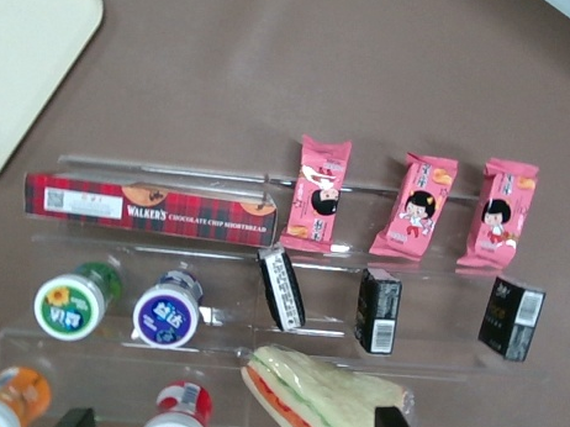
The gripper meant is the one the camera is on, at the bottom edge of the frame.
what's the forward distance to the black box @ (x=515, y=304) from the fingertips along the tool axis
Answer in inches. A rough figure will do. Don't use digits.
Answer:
twelve inches
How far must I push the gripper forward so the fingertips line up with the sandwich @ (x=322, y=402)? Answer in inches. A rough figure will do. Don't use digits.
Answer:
eight inches
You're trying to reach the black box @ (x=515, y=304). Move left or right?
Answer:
right
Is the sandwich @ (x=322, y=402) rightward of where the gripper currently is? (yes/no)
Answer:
yes
